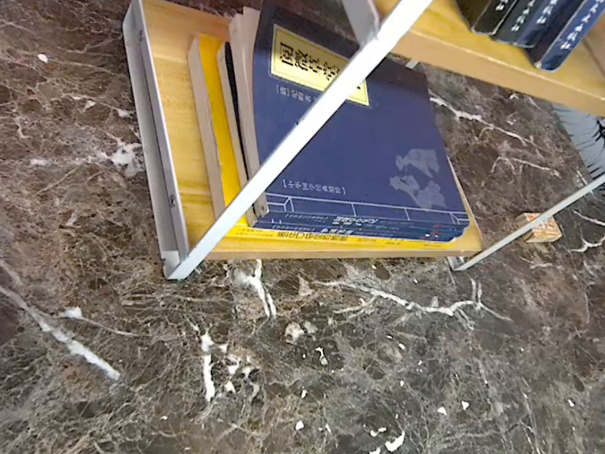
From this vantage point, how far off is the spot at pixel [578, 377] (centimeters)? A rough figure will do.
It's about 53 cm away.

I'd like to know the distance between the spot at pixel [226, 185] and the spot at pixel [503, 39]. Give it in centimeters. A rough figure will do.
I get 17 cm.

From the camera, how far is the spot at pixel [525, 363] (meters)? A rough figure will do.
Close to 0.50 m.

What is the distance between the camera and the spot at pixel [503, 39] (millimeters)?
The spot at pixel [503, 39] sits about 242 mm away.

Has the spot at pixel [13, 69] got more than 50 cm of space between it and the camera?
No

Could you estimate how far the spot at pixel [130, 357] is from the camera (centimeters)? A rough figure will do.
It's 30 cm away.

